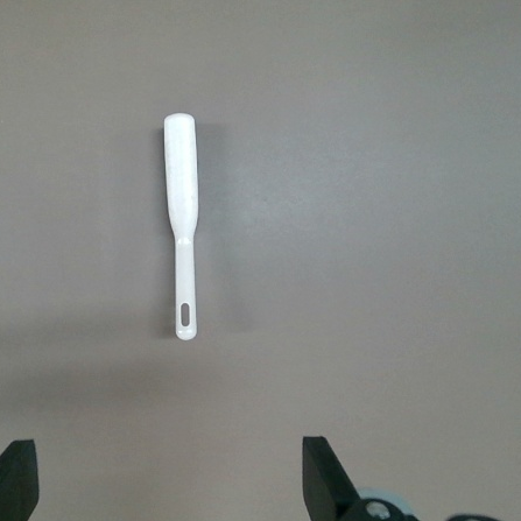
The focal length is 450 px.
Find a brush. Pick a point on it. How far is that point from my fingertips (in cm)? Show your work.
Where the fingertips would meet: at (170, 445), depth ≈ 16.4 cm
Brush: at (182, 222), depth ≈ 55.7 cm
Forward = object depth − fingertip depth = 55.7 − 16.4 = 39.3 cm
Right of the fingertips ≈ -1.1 cm
Down from the fingertips ≈ -13.3 cm
Distance = √(forward² + right² + down²) = √(39.3² + (-1.1)² + (-13.3)²) = 41.5 cm
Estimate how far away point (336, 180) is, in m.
0.60
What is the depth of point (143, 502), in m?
0.64
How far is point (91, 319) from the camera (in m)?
0.62
